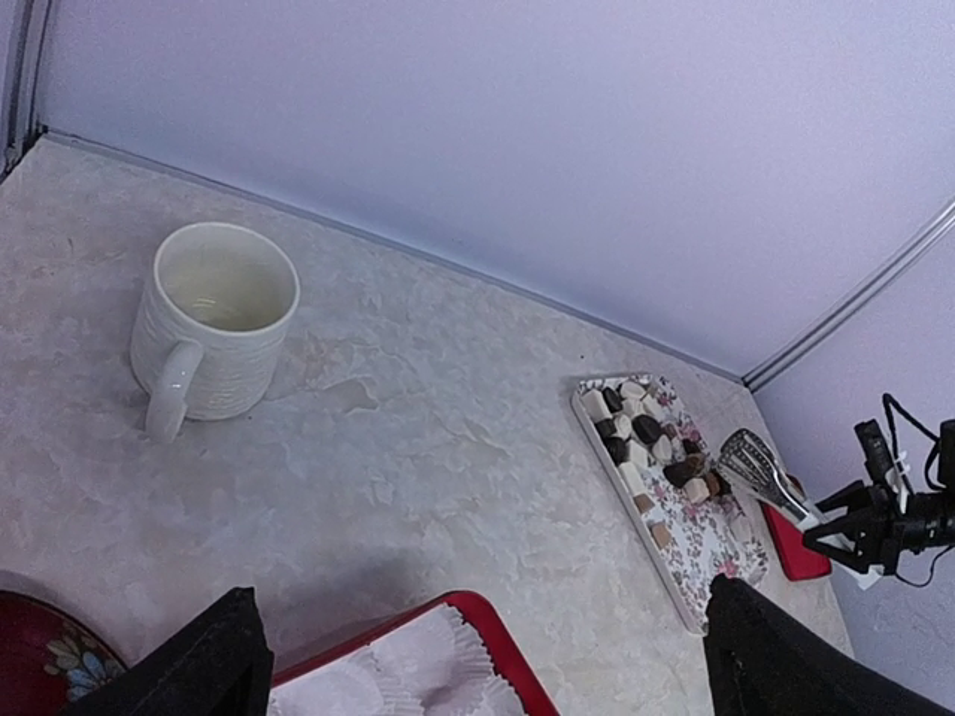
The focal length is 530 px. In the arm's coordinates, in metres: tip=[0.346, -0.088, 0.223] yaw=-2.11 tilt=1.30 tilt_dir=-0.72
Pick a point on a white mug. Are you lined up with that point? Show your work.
White mug: pixel (220, 294)
Going straight down, the gripper lands at: (259, 700)
Error right in the picture ≈ -0.094 m
Error up in the picture ≈ 0.231 m
Picture right, in the arm's axes = (cos(yaw), sin(yaw)) = (cos(-2.11), sin(-2.11)) = (-0.513, -0.858)
Picture up, in the arm's axes = (-sin(yaw), cos(yaw)) = (0.858, -0.513)
Move = error right × picture right + error up × picture up = -0.094 × (-0.513, -0.858) + 0.231 × (0.858, -0.513) = (0.246, -0.038) m
New position = tip + move = (0.346, -0.088) + (0.246, -0.038) = (0.592, -0.126) m
Length of the move = √(0.246² + (-0.038)²) = 0.249 m
Lined up (within 0.02 m)? 0.249 ≥ 0.02, so no
